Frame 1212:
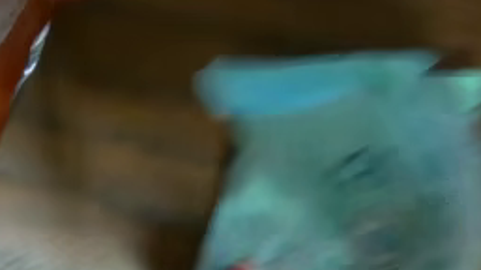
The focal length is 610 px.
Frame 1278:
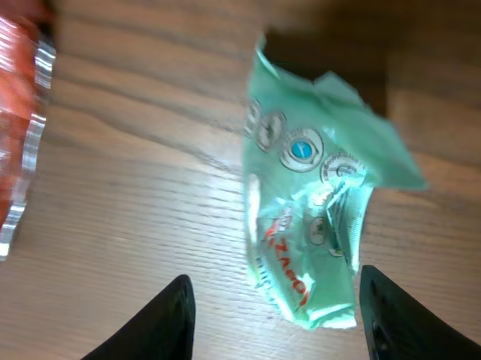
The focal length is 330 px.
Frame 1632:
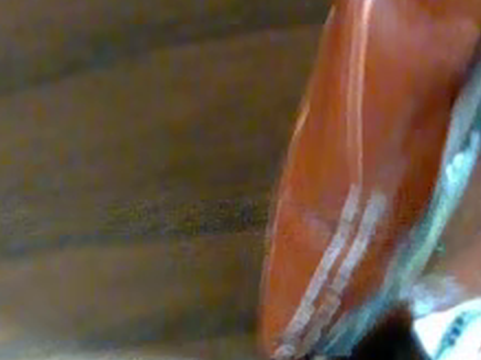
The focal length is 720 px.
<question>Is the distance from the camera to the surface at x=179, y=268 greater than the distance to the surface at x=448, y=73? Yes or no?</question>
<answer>yes</answer>
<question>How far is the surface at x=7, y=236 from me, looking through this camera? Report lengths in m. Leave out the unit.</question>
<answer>0.094</answer>
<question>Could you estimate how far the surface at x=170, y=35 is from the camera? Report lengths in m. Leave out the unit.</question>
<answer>0.087</answer>
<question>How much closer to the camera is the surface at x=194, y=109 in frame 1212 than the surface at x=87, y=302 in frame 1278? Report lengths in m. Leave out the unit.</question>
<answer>0.081</answer>
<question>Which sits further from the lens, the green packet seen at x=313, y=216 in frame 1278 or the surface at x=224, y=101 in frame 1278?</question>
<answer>surface at x=224, y=101 in frame 1278</answer>
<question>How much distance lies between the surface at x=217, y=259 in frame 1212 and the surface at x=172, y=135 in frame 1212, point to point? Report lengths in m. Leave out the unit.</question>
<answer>0.034</answer>
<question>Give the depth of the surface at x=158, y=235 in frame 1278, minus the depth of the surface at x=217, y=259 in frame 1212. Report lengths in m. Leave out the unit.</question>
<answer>0.065</answer>
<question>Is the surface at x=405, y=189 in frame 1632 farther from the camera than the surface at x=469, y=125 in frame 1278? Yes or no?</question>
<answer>no</answer>
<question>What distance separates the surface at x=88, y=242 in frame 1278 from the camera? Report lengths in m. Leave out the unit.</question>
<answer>0.201</answer>
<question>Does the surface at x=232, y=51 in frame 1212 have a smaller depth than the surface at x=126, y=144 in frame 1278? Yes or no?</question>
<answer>yes</answer>
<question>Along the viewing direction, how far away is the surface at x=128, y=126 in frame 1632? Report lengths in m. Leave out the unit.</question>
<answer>0.091</answer>
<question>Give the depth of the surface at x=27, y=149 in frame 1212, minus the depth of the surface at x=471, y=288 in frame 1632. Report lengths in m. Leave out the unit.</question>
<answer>0.045</answer>
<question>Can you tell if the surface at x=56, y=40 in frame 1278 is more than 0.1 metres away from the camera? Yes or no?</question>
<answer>yes</answer>
